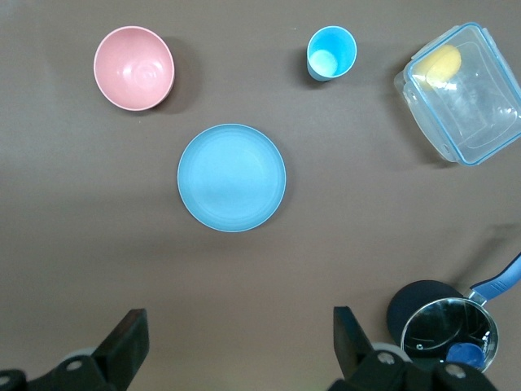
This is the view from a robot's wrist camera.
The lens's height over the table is five hundred ninety-six millimetres.
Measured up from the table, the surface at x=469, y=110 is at fifty-three millimetres.
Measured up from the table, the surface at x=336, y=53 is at twenty-four millimetres.
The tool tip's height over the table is four hundred forty-four millimetres.
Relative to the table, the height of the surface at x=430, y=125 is fifty-five millimetres.
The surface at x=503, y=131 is fifty-six millimetres above the table.
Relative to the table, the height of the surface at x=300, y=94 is zero millimetres.
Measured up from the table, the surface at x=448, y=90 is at fifty-three millimetres.
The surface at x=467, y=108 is fifty-two millimetres above the table.
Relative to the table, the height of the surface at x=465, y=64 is forty-nine millimetres.
